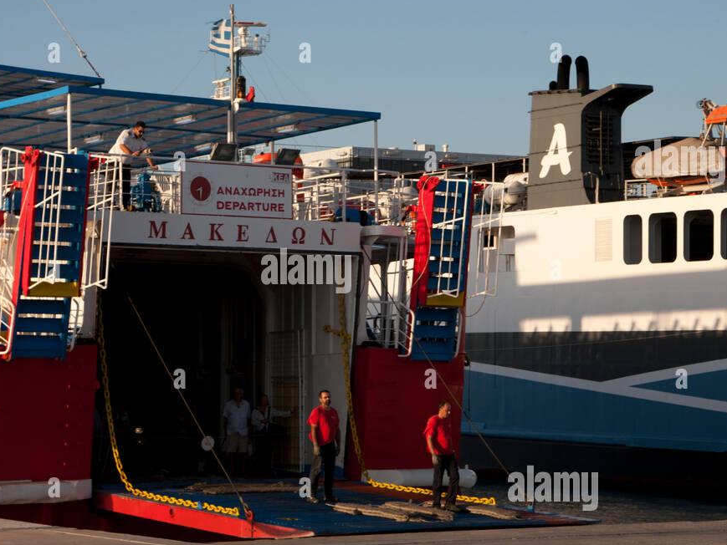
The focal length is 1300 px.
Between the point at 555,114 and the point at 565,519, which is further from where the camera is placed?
the point at 555,114

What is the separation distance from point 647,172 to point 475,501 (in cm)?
1467

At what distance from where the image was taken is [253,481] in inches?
826

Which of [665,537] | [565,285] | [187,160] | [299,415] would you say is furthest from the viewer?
[565,285]

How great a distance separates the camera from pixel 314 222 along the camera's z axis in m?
20.8

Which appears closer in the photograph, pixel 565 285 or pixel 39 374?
pixel 39 374

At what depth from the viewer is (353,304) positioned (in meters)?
21.8

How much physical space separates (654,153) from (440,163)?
73.0 feet

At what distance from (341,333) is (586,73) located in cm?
1468

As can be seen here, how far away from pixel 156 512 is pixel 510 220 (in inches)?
699

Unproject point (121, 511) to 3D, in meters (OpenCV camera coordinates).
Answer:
(-3.45, 3.42, 18.32)

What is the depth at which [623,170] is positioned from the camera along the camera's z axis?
34.7 meters

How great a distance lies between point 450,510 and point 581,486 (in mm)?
12998

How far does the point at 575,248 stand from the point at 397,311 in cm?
1112

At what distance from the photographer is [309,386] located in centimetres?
2284

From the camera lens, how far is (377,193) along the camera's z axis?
71.9 feet

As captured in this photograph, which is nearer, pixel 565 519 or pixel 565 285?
pixel 565 519

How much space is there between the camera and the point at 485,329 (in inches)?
1328

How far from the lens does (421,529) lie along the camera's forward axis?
53.9 feet

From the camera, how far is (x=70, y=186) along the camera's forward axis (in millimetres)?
17740

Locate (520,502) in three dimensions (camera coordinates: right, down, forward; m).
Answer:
(3.25, 4.77, 26.89)

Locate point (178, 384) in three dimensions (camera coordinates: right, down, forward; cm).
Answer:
(-352, 214, 2454)

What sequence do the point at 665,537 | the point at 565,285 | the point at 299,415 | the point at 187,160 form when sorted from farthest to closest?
the point at 565,285
the point at 299,415
the point at 187,160
the point at 665,537
